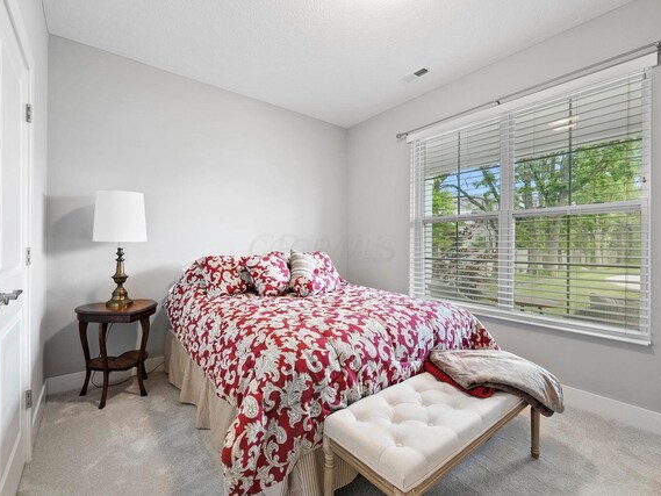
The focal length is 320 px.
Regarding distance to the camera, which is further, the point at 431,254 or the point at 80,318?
the point at 431,254

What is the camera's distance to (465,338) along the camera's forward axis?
2.11 meters

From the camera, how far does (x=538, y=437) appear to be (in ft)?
5.47

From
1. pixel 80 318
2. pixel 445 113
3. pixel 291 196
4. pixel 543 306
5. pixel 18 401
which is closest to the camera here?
pixel 18 401

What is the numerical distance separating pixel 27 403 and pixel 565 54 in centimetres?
392

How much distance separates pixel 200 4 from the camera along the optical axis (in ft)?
6.60

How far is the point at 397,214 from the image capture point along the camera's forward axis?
351 cm

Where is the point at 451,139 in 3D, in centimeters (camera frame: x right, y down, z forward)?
(114, -102, 306)

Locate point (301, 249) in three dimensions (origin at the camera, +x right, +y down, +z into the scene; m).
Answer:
(-0.34, 0.01, 3.67)

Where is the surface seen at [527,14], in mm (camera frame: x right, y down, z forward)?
(1295, -1535, 2147)

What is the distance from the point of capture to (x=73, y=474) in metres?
1.47

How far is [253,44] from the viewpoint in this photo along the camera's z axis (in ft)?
7.93

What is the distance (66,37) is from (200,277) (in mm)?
2015

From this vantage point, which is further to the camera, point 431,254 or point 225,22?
point 431,254

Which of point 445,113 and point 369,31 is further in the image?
point 445,113

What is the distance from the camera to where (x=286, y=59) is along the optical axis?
2.62 metres

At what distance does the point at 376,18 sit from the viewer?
2150mm

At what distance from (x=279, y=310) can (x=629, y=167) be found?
238cm

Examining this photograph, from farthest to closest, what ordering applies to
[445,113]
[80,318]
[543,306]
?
[445,113]
[543,306]
[80,318]

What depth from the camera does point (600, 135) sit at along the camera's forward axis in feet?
7.21

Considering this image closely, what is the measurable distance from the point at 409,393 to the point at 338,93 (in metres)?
2.82

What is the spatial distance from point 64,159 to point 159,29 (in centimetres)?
117

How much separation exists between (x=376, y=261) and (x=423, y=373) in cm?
210
